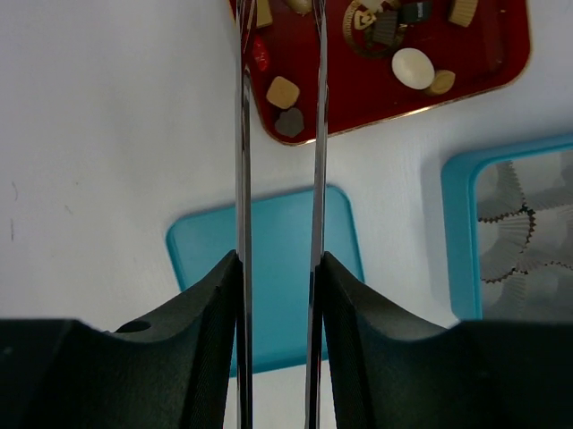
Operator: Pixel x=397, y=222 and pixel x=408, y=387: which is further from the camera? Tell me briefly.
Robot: Pixel x=397, y=222, by depth.
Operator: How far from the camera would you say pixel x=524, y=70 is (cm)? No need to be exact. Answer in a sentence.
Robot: Its depth is about 30 centimeters.
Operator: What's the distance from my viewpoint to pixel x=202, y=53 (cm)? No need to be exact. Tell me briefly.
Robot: Roughly 31 centimeters from the viewpoint.
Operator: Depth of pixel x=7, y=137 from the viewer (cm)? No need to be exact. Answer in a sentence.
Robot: Pixel x=7, y=137 sits about 33 centimeters away.
